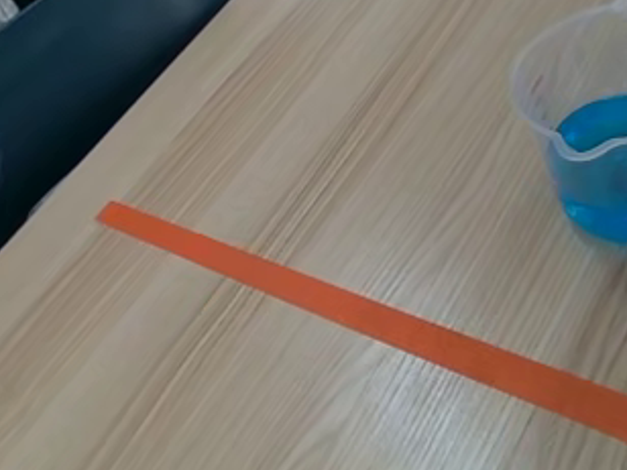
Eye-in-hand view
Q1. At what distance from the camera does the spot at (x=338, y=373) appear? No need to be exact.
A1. Roughly 41 cm.

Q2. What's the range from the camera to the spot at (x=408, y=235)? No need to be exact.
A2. Roughly 45 cm.

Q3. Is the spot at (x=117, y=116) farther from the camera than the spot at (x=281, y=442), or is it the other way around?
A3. The spot at (x=117, y=116).

